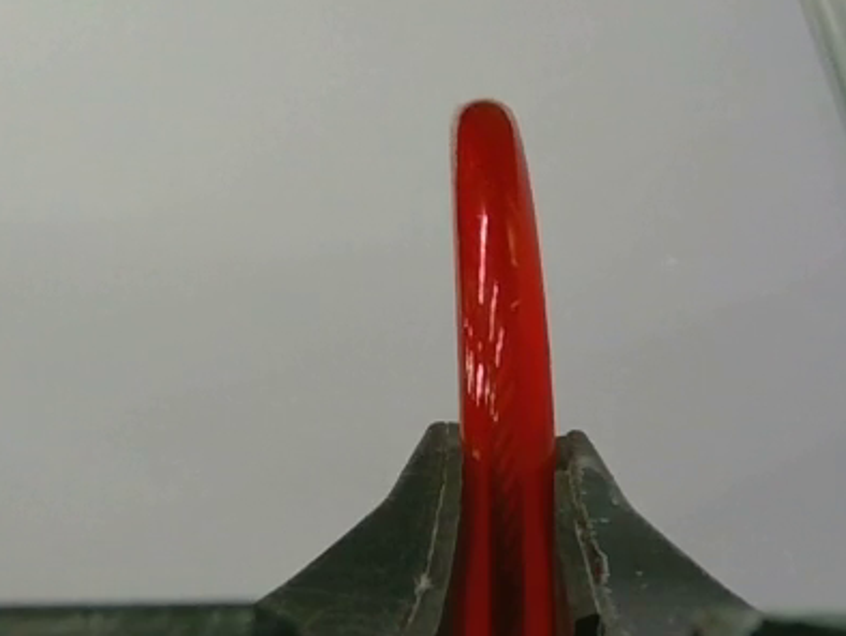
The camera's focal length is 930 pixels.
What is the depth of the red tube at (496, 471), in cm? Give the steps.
True span ≈ 1.2 cm
Endpoints: (463, 471), (553, 472)
Span in the image = sqrt((553 - 463)^2 + (472 - 471)^2) = 90 px
Distance = focal length * true span / span in the image = 930 * 1.2 / 90 = 12.4 cm
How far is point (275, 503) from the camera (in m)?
0.654
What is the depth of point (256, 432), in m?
0.657
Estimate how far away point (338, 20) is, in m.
0.704
